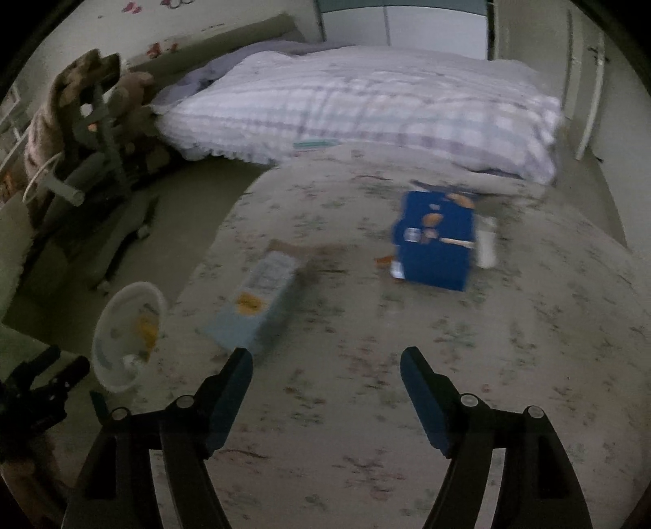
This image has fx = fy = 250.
### Is the surface at <152, 308> nearer the camera than the yellow label at <254, 309>, or is it the reverse?
The nearer one is the yellow label at <254, 309>.

### Which lies at a shorter distance from the camera: the surface at <352, 453> or the surface at <376, 252>?
The nearer one is the surface at <352, 453>.

### At what distance from the camera does the surface at <179, 234> appear?
Its depth is about 85.9 cm.

### How far does the surface at <210, 100> lie from the point of view of this shot?
Looks like 60.8 cm.

### Estimate the distance between the camera and the surface at <428, 155>.
Somewhere near 26.5 cm.

